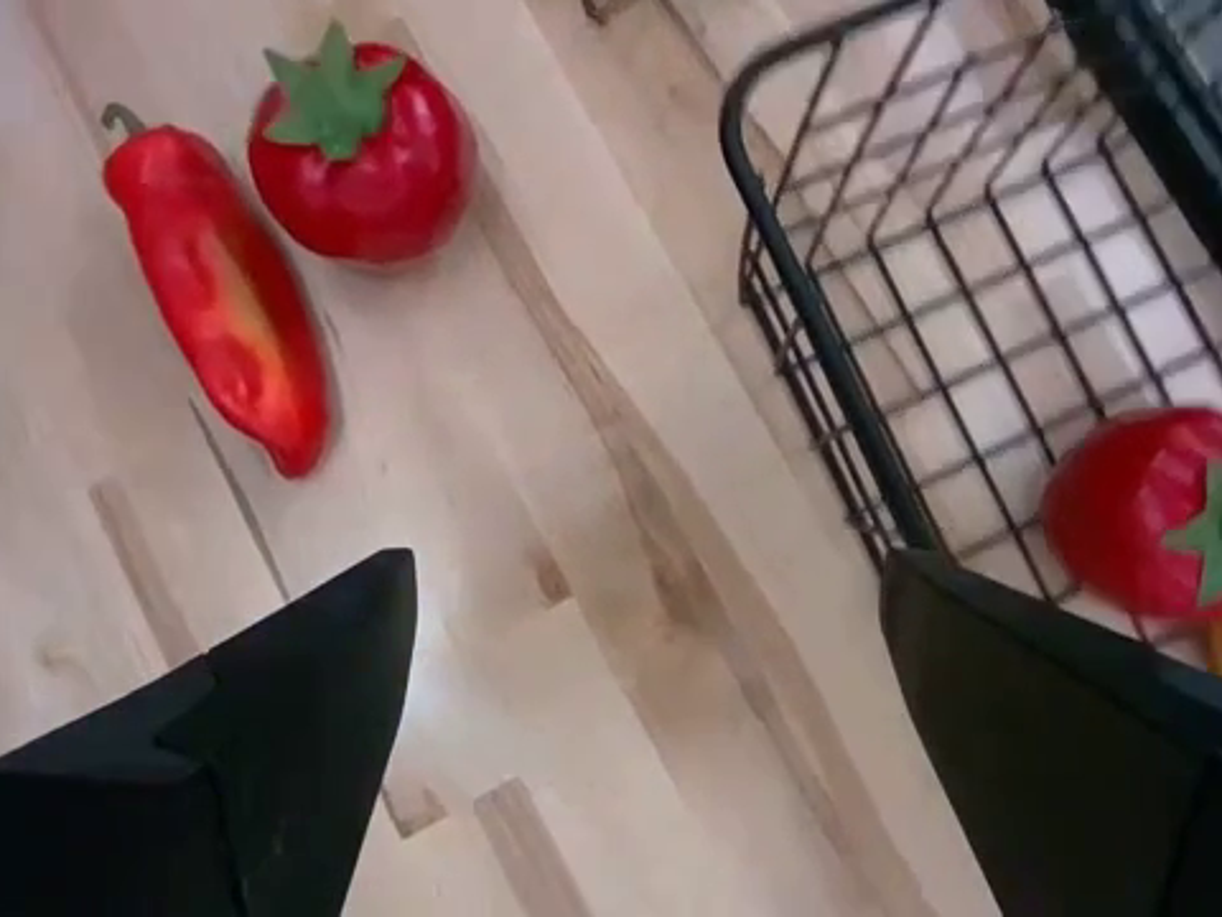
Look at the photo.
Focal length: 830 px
**How wide is the pepper seen at (225, 289) where the fingers would close on it?
a) 6.3 cm
b) 4.4 cm**
b)

**Distance of the pepper seen at (225, 289) relative to the tomato seen at (360, 143)?
a) 6.6 cm
b) 11.3 cm**
a)

